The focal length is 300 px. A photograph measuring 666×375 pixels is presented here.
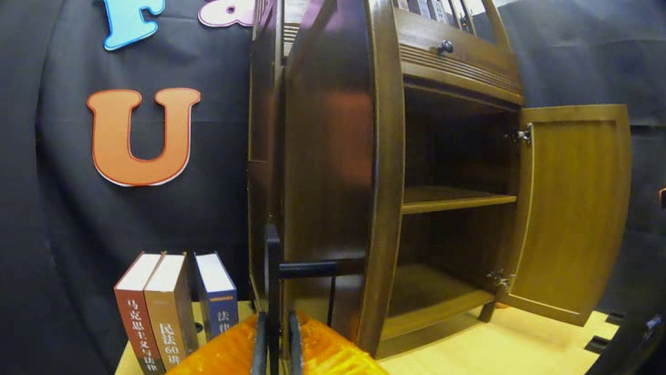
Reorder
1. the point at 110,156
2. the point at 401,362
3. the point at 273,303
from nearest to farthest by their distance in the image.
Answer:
the point at 273,303, the point at 401,362, the point at 110,156

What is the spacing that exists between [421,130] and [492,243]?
16.37 inches

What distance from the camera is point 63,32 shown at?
17.10 inches

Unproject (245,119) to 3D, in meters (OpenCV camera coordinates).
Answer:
(-0.231, -0.212, 0.744)

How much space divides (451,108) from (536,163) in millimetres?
241

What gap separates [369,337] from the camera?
0.461ft

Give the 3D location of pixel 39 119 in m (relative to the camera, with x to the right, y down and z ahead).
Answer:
(-0.752, -0.208, 0.450)

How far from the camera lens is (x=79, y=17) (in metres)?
0.457

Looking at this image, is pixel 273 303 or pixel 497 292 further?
pixel 497 292

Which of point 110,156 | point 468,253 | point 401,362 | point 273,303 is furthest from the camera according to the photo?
point 468,253

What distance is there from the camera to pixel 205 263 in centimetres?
40.6

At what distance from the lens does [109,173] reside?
1.943ft

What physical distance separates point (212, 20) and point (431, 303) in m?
1.039

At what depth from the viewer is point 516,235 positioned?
0.574m

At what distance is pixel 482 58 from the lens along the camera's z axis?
478mm

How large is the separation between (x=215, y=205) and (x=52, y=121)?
54.5 cm

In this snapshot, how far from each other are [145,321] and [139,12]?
2.928ft

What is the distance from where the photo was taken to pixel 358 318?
140 millimetres

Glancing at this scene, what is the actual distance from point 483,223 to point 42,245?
1.096m

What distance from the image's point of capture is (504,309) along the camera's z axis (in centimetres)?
67.7

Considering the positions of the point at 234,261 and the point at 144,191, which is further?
the point at 234,261

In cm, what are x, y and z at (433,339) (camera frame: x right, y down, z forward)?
(25.5, 40.3, 57.9)
